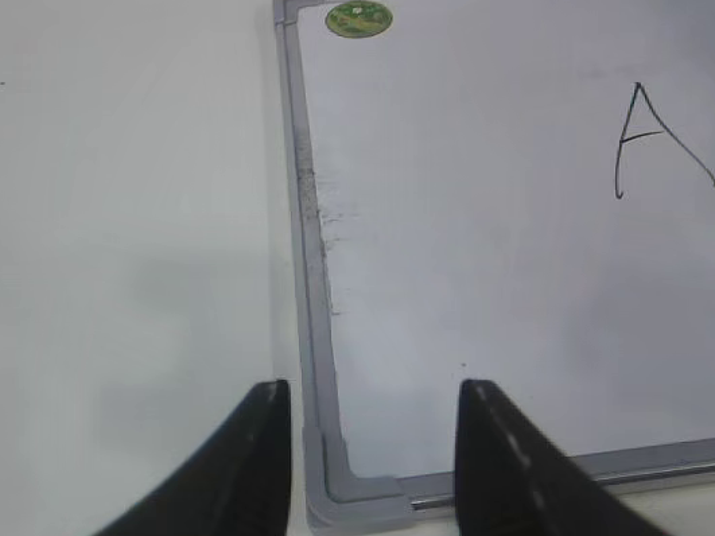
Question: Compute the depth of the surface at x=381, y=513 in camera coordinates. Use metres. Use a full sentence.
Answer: The surface at x=381, y=513 lies at roughly 0.291 metres from the camera.

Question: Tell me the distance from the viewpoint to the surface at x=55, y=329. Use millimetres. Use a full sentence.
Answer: In camera coordinates, the surface at x=55, y=329 has a depth of 373 millimetres.

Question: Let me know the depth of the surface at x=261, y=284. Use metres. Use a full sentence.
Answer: The z-distance from the camera to the surface at x=261, y=284 is 0.384 metres.

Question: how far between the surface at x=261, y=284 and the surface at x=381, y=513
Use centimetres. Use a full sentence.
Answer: The Euclidean distance from the surface at x=261, y=284 to the surface at x=381, y=513 measures 14.9 centimetres.

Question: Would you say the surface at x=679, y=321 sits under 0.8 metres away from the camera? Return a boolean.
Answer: True

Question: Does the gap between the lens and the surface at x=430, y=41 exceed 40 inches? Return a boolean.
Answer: False

